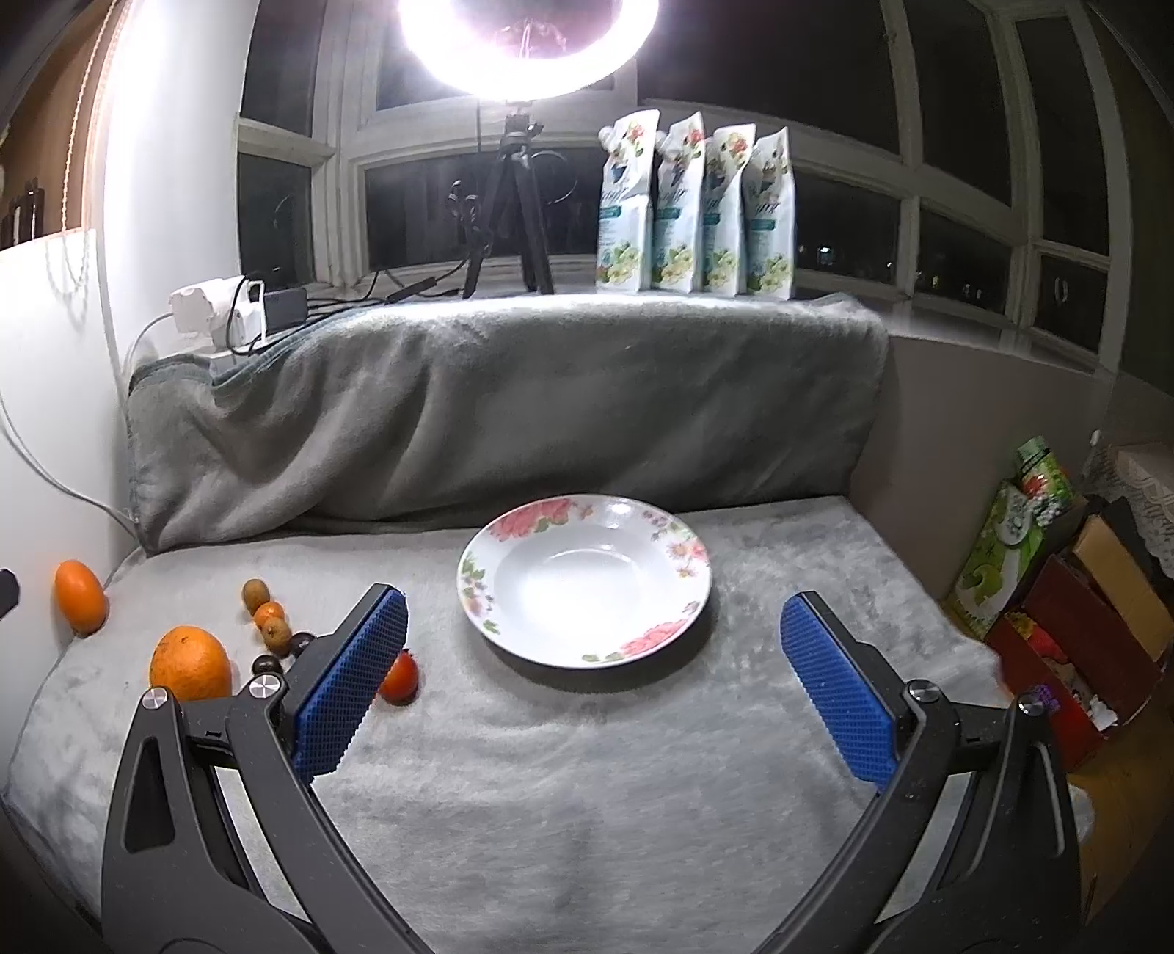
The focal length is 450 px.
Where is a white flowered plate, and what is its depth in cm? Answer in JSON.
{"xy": [585, 578], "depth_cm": 34.5}
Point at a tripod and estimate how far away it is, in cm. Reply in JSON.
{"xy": [511, 169], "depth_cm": 37.9}
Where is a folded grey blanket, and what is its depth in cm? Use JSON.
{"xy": [500, 411], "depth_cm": 36.4}
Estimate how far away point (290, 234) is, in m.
0.796
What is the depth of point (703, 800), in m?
0.183
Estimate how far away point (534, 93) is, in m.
0.340
